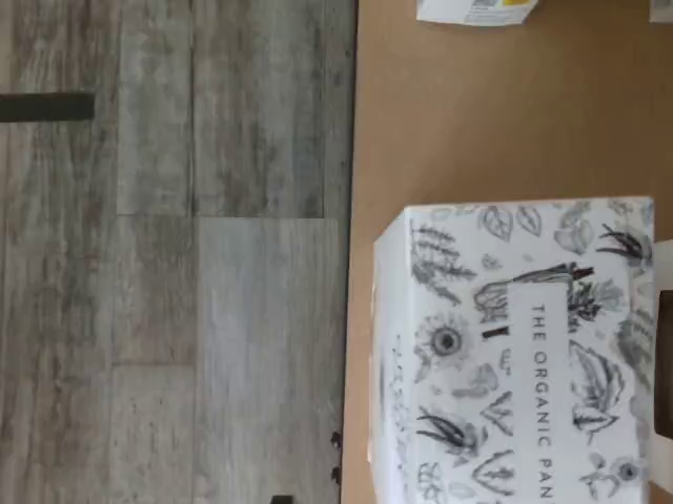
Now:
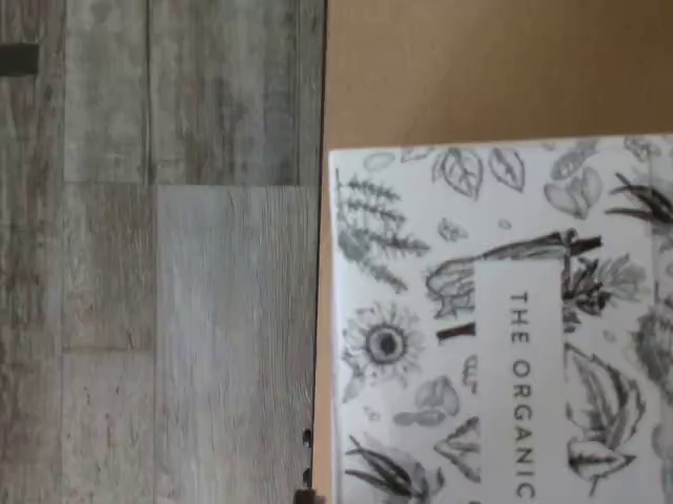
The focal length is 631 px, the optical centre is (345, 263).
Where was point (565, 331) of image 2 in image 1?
[570, 331]
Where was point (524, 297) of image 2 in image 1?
[541, 308]
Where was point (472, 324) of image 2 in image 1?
[506, 327]
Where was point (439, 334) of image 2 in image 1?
[483, 334]
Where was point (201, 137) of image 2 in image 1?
[238, 175]
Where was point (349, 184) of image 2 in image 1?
[420, 230]
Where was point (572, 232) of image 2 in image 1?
[574, 264]
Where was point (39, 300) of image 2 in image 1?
[92, 320]
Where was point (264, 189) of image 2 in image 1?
[293, 221]
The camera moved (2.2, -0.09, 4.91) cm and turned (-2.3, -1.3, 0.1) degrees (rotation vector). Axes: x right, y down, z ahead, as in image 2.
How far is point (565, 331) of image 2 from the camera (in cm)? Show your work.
In image 1: (570, 331)
Lens distortion: small
Corrected for the turn = (570, 331) rotated by (2.3, 1.3, -0.1) degrees = (586, 306)
Disparity in y = 306 − 331 = -25 px
Pixels from centre = 306 − 263 = 43 px
Depth = (focal length × move down − pixels from centre × move ahead) ÷ disparity = (631 × (-0.09) − 43 × 4.91) ÷ (-25) = (-56.79 − 211.13) ÷ (-25) = -267.92 ÷ (-25) = 10.7 cm
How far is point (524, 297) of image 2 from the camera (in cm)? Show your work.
In image 1: (541, 308)
Lens distortion: small
Corrected for the turn = (541, 308) rotated by (2.3, 1.3, -0.1) degrees = (556, 282)
Disparity in x = 556 − 524 = 32 px
Pixels from centre = 556 − 345 = 211 px
Depth = (focal length × move right − pixels from centre × move ahead) ÷ disparity = (631 × 2.2 − 211 × 4.91) ÷ 32 = (1388.2 − 1036.01) ÷ 32 = 352.19 ÷ 32 = 11.0 cm
